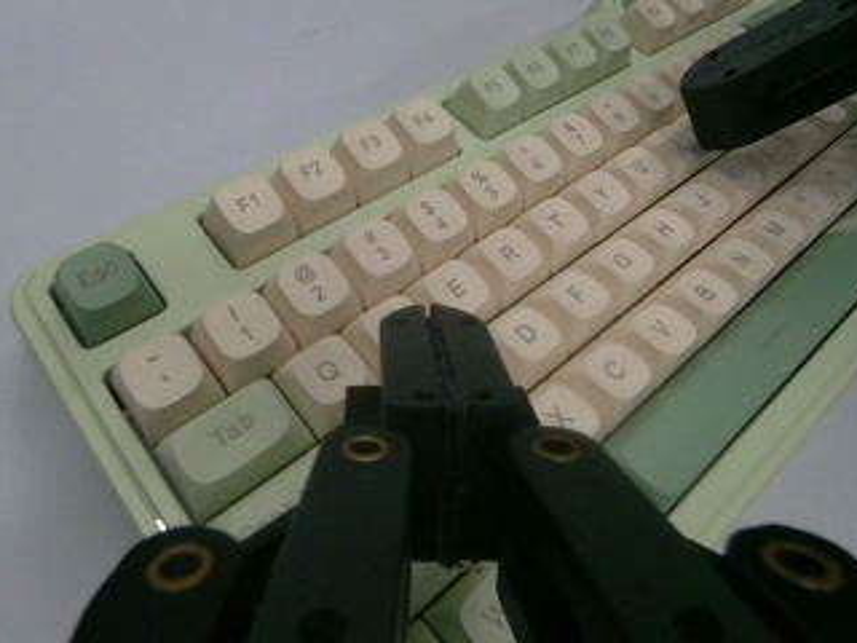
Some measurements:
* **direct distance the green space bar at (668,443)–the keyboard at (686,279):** 0.05 m
